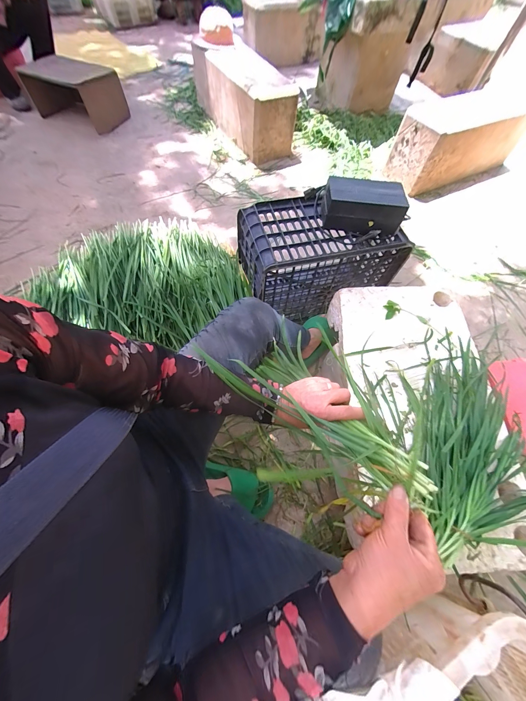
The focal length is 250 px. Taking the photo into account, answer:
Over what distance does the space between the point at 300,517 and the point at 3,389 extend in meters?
0.731

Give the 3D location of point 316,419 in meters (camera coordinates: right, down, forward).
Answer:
(0.079, 0.101, 0.371)

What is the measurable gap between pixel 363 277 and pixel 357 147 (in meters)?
1.188

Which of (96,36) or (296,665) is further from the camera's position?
(96,36)

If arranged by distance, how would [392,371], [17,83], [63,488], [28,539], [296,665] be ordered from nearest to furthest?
[28,539], [63,488], [296,665], [392,371], [17,83]

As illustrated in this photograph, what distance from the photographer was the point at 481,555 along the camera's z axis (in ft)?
1.601

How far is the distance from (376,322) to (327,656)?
0.632 m

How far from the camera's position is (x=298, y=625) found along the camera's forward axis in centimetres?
24.1

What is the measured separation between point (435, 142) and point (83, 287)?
158.1 centimetres

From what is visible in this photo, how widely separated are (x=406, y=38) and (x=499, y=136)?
691 millimetres

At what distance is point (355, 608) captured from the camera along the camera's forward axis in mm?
228

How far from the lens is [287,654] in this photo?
0.228 m

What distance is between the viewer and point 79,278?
2.660ft

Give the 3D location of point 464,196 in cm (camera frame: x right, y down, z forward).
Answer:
(107.9, -82.7, 135.3)

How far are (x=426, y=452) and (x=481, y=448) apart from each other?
0.349ft

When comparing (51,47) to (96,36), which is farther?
(96,36)

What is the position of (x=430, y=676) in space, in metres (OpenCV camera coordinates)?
(0.209, 0.406, 0.313)

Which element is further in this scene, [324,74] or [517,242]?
[324,74]

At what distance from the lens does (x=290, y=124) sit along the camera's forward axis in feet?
4.355

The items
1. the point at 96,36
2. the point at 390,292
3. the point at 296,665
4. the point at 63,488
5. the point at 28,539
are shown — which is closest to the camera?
the point at 28,539

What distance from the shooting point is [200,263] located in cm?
84.3

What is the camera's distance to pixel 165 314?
30.99 inches

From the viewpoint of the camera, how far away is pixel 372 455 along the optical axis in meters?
0.326
